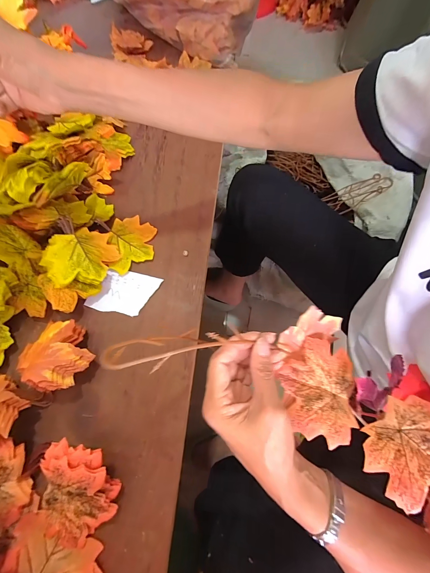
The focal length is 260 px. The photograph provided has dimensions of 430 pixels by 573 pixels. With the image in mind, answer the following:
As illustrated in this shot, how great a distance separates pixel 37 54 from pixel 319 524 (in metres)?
0.48

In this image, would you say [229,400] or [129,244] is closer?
[229,400]

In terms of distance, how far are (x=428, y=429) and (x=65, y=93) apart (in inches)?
18.40

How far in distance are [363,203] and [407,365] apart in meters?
0.46

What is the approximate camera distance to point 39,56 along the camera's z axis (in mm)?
241

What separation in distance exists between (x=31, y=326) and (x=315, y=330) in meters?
0.38

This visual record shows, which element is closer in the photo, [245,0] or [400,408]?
[400,408]

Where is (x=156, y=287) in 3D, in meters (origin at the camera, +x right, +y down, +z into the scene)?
(-0.086, 0.002, 0.384)

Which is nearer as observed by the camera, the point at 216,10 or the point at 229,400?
the point at 229,400

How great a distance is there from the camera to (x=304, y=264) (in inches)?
18.81

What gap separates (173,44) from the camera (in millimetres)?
617

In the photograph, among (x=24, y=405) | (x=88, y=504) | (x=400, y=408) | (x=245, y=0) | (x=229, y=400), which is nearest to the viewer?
(x=229, y=400)

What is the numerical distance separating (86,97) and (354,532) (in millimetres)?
475

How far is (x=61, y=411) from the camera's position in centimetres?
32.9

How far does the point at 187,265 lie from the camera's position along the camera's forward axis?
398 mm

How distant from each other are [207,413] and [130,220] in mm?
322

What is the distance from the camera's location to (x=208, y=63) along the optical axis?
563 millimetres

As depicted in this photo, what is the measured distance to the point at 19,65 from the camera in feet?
0.78

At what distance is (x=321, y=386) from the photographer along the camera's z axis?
258 millimetres

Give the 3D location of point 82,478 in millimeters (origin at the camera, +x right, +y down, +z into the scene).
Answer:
(-132, 191, 261)

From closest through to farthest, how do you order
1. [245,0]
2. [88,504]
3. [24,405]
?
1. [88,504]
2. [24,405]
3. [245,0]

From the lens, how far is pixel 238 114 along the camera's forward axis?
291 millimetres

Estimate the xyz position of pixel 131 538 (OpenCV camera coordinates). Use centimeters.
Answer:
(-8.8, 26.7, 27.6)
